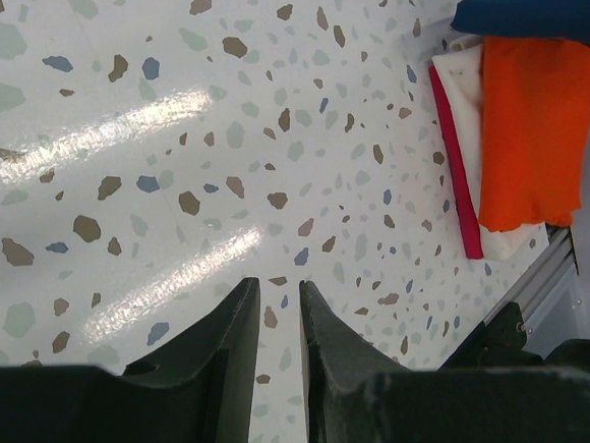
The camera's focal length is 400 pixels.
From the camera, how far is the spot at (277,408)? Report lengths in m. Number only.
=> 0.347
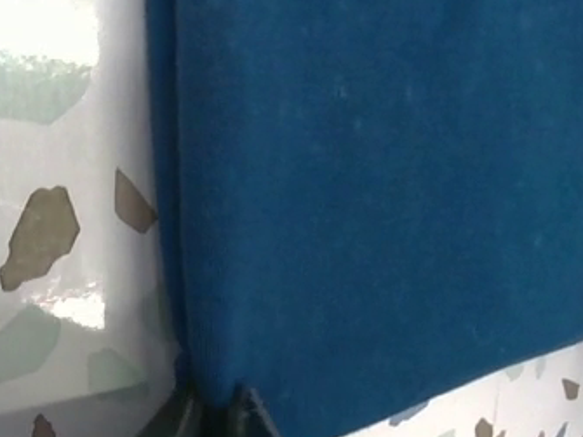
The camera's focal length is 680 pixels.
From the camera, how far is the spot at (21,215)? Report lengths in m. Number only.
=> 0.118
